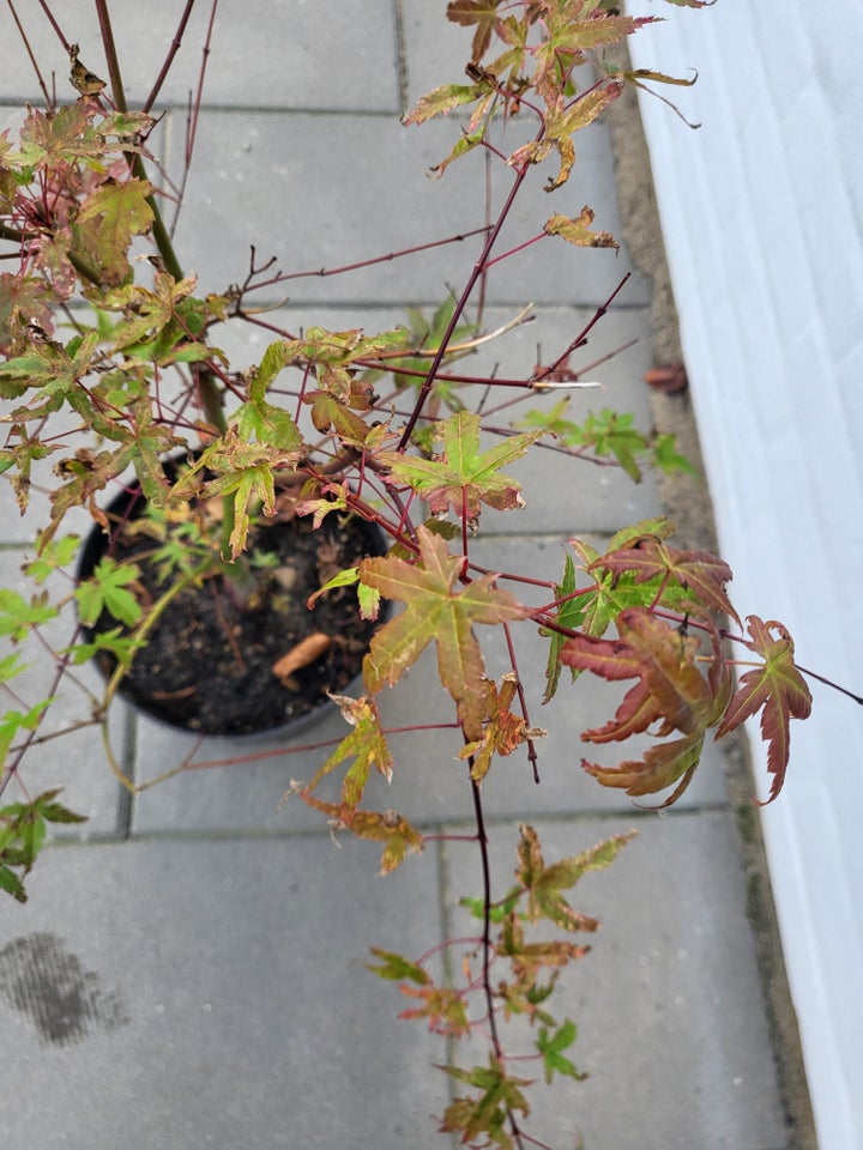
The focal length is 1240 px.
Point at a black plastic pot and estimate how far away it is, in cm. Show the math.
Pixel: (242, 627)
Endpoints: (91, 636), (384, 612)
Span in the image = sqrt((384 - 91)^2 + (636 - 612)^2) = 294 px
True span: about 17.1 cm
Depth = focal length * true span / span in the image = 1240 * 17.1 / 294 = 72.1 cm
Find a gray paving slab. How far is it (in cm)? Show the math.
Pixel: (378, 211)
Endpoints: (173, 175), (626, 258)
Span in the image = sqrt((626 - 173)^2 + (258 - 175)^2) = 461 px
True span: about 32.5 cm
Depth = focal length * true span / span in the image = 1240 * 32.5 / 461 = 87.4 cm
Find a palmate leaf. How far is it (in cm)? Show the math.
Pixel: (436, 623)
Endpoints: (417, 527), (477, 738)
Span in the image = sqrt((477 - 417)^2 + (738 - 527)^2) = 219 px
True span: about 7.4 cm
Depth = focal length * true span / span in the image = 1240 * 7.4 / 219 = 41.9 cm
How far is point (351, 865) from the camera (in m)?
0.736
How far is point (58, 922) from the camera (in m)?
0.716
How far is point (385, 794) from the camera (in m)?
0.746
